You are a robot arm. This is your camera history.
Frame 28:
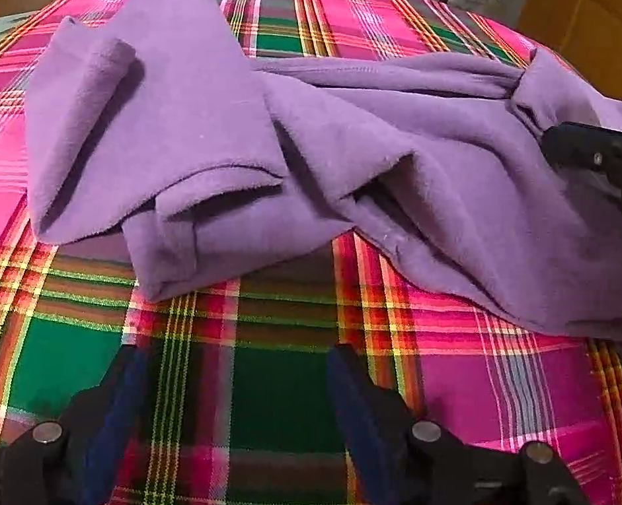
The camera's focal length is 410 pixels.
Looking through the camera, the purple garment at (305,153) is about 0.14m away.
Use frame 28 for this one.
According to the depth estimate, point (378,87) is 0.22m from the camera.
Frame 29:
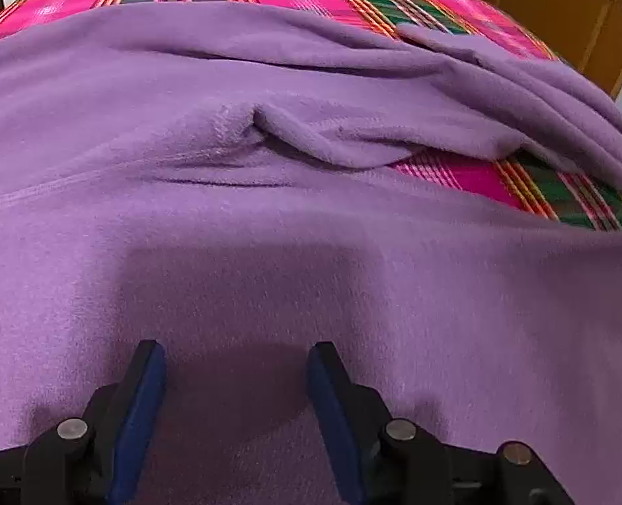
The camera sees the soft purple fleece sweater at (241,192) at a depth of 0.16m.
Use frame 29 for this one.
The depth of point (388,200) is 0.18m.
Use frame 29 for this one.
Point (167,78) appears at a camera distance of 0.22m.
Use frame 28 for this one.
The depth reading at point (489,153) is 0.18m.
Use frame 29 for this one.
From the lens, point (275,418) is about 0.12m away.
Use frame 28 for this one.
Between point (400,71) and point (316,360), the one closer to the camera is point (316,360).
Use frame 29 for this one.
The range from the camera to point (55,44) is 0.21m.
